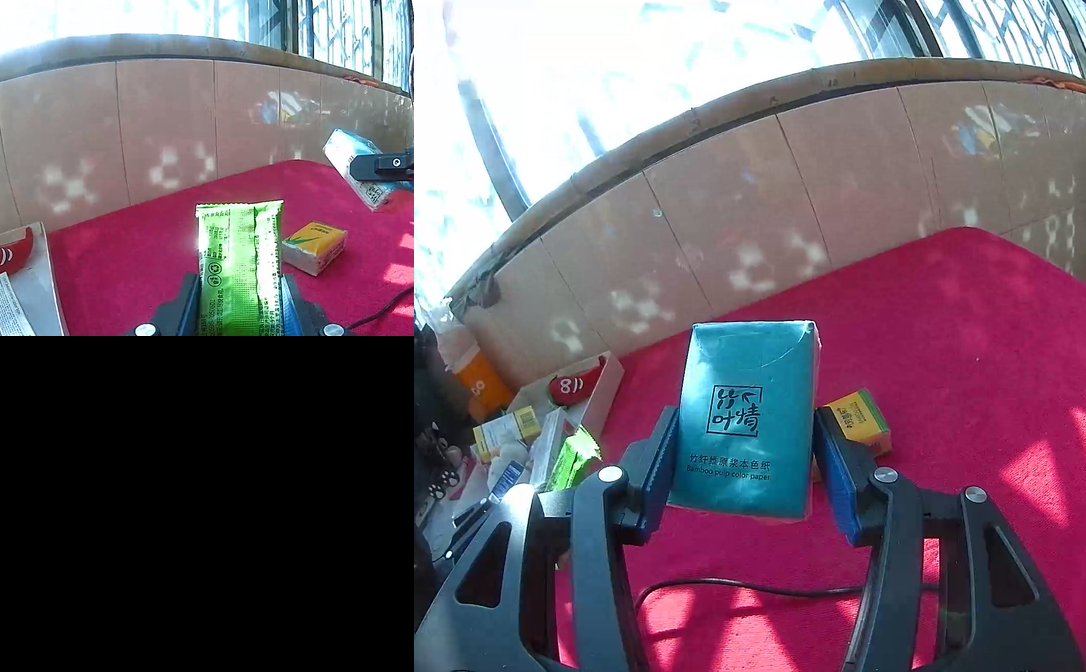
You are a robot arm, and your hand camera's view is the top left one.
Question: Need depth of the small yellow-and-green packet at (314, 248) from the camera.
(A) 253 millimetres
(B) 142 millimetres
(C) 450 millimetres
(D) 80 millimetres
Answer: (A) 253 millimetres

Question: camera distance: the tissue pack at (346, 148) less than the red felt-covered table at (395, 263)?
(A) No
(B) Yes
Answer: (B) Yes

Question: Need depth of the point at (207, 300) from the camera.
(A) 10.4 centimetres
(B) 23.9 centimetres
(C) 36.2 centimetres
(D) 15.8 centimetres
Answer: (A) 10.4 centimetres

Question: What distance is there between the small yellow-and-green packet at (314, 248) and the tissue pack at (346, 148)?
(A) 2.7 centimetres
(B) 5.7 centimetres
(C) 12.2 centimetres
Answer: (C) 12.2 centimetres

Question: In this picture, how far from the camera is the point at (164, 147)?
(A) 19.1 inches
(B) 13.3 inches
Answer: (A) 19.1 inches

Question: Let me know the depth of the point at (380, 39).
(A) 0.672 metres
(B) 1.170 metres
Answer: (B) 1.170 metres

